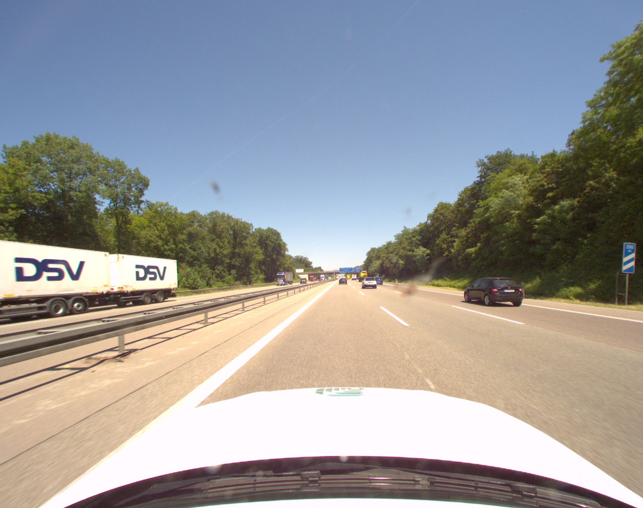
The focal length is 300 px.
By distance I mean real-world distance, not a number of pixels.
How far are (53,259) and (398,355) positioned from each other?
20.6 metres

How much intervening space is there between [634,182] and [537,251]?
794 cm

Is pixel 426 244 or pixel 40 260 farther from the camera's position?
pixel 426 244

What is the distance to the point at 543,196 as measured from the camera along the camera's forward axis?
25884 mm

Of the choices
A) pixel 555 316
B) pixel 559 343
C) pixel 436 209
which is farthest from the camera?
pixel 436 209

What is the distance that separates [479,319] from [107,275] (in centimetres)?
2337

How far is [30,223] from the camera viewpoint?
49.2 metres

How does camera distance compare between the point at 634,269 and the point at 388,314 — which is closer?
the point at 388,314

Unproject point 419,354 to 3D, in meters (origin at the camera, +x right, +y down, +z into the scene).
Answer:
(1.92, 1.92, 5.56)

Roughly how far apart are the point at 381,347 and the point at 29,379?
608 centimetres

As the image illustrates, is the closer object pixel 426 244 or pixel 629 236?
pixel 629 236

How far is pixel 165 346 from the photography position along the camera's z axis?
22.5ft

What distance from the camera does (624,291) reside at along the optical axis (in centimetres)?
1565

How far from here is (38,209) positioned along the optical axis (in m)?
50.8

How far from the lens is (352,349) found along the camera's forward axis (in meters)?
6.17

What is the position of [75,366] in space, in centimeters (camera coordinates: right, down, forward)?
(-436, 199, 542)

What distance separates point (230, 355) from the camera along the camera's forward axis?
5.95 metres

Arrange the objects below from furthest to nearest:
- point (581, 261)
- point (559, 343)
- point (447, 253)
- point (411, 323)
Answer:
1. point (447, 253)
2. point (581, 261)
3. point (411, 323)
4. point (559, 343)

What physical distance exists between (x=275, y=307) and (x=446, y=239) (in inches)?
1667

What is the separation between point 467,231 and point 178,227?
215 feet

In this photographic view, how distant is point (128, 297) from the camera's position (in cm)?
2420

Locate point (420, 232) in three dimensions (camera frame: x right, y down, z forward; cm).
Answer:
(2387, -483, 7051)

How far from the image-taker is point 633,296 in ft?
49.7
